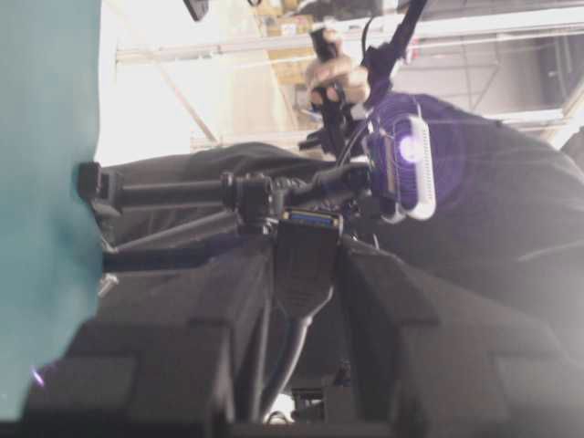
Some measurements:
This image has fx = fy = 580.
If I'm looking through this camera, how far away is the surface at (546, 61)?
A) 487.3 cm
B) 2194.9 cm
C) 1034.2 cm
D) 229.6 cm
A) 487.3 cm
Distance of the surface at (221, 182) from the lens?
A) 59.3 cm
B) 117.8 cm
A) 59.3 cm
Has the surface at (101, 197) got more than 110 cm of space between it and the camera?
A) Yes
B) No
B) No
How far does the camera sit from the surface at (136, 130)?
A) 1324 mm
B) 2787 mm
B) 2787 mm
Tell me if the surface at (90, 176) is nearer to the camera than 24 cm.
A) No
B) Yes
A) No
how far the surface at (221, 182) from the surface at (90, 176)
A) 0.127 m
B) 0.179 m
A) 0.127 m
